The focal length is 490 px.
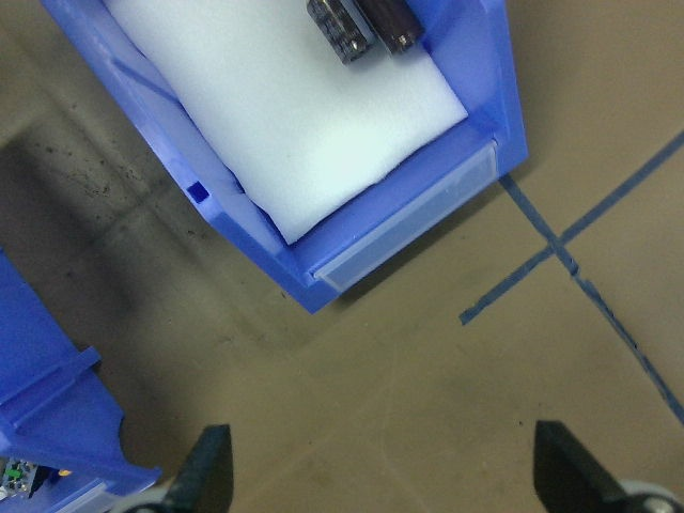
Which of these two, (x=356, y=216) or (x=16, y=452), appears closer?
(x=16, y=452)

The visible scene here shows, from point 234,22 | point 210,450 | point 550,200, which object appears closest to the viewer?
point 210,450

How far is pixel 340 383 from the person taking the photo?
0.43 metres

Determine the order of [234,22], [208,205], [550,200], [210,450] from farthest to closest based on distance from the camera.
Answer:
[550,200] → [234,22] → [208,205] → [210,450]

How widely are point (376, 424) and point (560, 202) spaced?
249 millimetres

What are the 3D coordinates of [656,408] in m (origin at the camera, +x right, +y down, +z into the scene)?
(0.282, 0.139, 0.448)

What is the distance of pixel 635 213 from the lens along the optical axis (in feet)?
1.39

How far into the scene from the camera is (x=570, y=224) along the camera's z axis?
0.42 meters

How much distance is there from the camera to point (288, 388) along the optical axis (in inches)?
16.84

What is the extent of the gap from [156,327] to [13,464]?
0.451 feet

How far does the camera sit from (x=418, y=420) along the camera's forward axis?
437 mm

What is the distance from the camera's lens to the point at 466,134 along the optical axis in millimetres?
376

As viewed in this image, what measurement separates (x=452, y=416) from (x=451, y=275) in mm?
127

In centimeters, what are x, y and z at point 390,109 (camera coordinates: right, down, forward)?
(3.4, -11.4, 38.5)

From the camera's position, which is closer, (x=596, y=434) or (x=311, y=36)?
(x=311, y=36)

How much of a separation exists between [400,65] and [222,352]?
27.4 cm

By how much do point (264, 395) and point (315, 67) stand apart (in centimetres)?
27.5

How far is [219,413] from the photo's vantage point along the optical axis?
42.7 cm

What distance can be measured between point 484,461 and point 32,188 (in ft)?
1.47

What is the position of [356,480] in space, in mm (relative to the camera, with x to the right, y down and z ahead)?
(9, 201, 441)

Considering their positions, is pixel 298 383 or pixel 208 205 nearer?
pixel 208 205

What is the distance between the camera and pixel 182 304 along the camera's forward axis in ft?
1.36

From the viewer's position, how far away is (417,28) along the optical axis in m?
0.35
